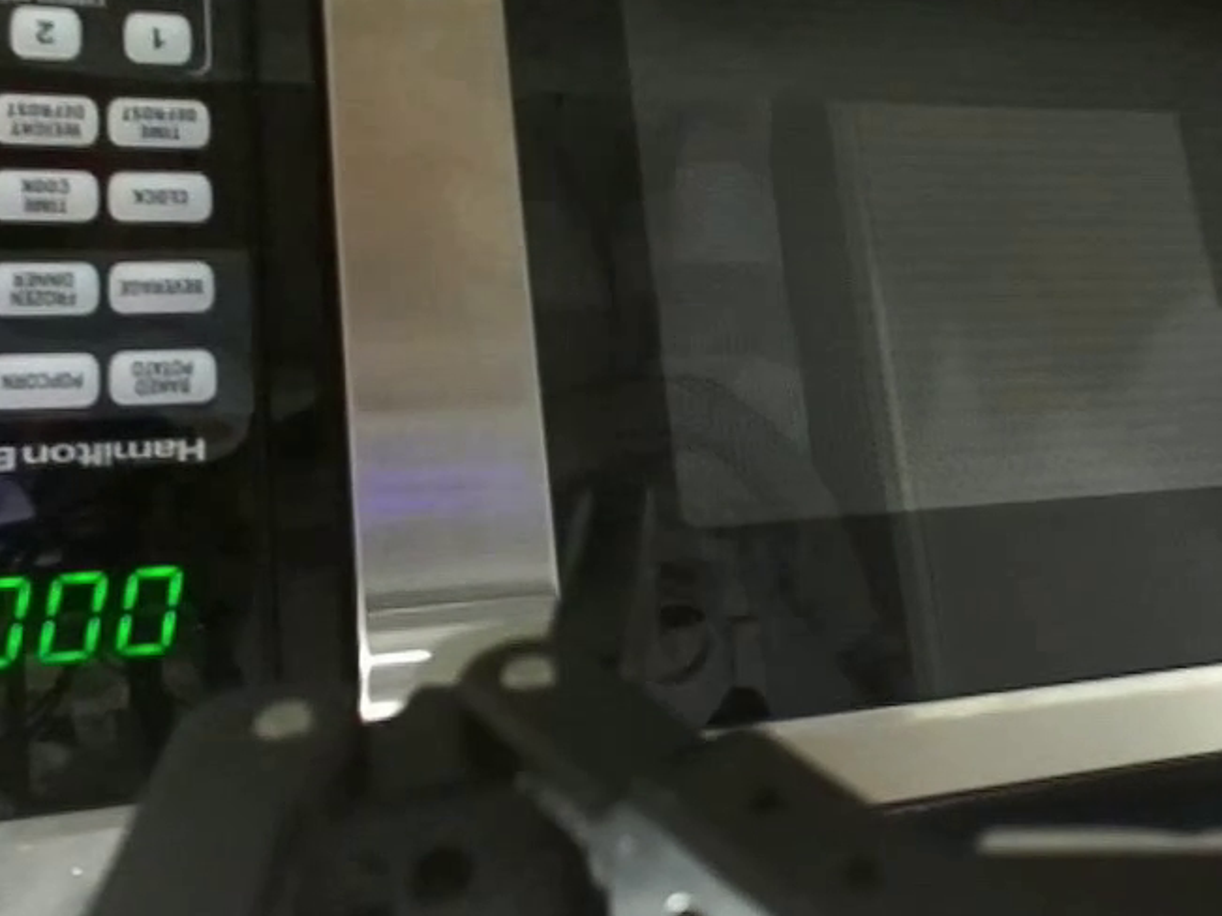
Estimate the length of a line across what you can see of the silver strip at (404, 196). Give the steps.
Actual span: about 3.0 cm
Edge pixels: (332, 201), (518, 190)
Apparent span = sqrt((518 - 332)^2 + (201 - 190)^2) = 186 px
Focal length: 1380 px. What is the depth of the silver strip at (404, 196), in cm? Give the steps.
Depth = focal length * actual span / apparent span = 1380 * 3.0 / 186 = 22.3 cm
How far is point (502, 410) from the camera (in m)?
0.22
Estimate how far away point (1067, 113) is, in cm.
32.9
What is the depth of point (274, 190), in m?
0.26
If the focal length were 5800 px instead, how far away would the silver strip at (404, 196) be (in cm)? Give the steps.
Depth = focal length * actual span / apparent span = 5800 * 3.0 / 186 = 93.5 cm
